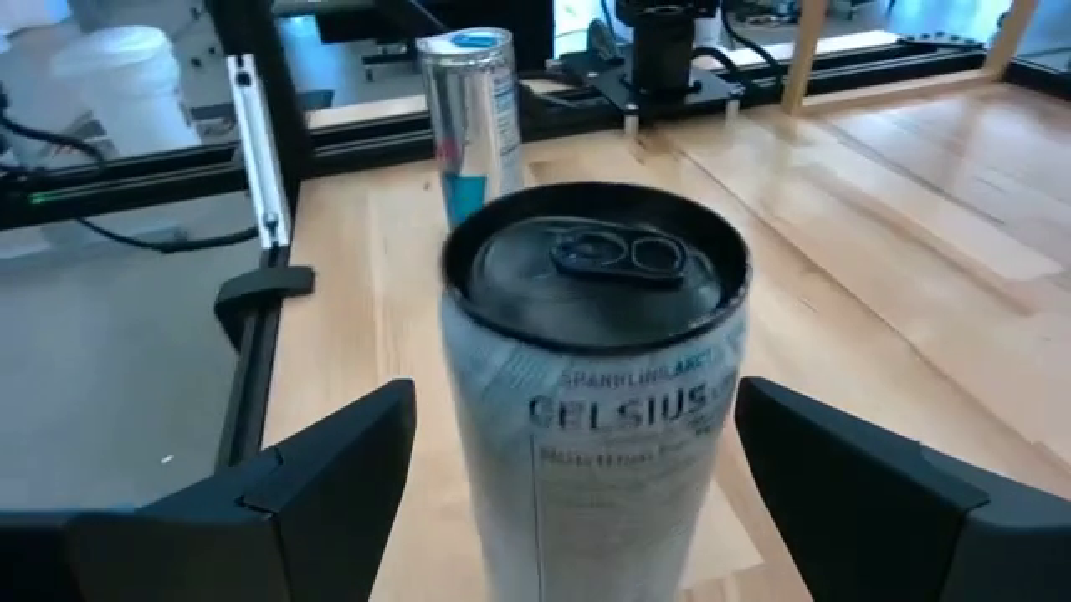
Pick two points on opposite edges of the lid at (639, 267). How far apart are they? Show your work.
True size ≈ 5.1 cm
Edge pixels: (444, 267), (748, 267)
Size in pixels = 748 − 444 = 304 px
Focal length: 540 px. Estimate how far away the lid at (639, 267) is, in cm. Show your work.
Distance from the camera = focal length × true size ÷ size in pixels = 540 × 5.1 ÷ 304 = 9.1 cm
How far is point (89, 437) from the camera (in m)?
1.28
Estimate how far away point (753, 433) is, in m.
0.10
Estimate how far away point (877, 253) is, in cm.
34.8
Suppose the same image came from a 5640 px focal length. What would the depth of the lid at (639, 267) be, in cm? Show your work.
Distance from the camera = focal length × true size ÷ size in pixels = 5640 × 5.1 ÷ 304 = 94.6 cm
